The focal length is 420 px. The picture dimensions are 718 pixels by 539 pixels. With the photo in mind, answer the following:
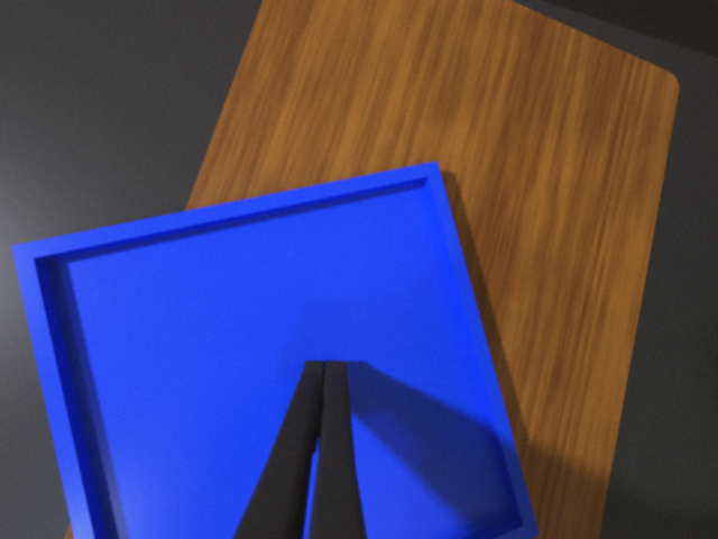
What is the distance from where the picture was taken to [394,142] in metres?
0.185

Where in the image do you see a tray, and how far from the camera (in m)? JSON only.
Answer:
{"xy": [231, 340], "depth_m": 0.160}

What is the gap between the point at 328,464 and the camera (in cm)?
10.5

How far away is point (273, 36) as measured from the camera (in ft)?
0.588

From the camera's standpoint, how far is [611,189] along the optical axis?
0.671 feet

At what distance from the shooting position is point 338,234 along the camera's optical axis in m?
0.173

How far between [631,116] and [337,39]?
0.500ft

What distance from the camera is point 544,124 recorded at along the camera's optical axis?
7.91 inches

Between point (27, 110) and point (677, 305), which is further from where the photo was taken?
point (677, 305)

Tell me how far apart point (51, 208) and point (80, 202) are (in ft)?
0.033

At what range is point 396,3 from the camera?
7.57 inches

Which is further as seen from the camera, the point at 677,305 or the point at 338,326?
the point at 677,305

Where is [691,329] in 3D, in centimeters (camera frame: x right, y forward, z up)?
(16.5, 20.6, -3.0)

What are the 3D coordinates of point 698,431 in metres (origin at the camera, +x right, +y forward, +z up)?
(0.164, 0.201, -0.078)

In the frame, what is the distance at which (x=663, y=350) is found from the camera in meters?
0.202

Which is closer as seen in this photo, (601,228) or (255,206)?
(255,206)

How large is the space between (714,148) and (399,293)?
192 millimetres

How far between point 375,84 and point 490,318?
11.6cm
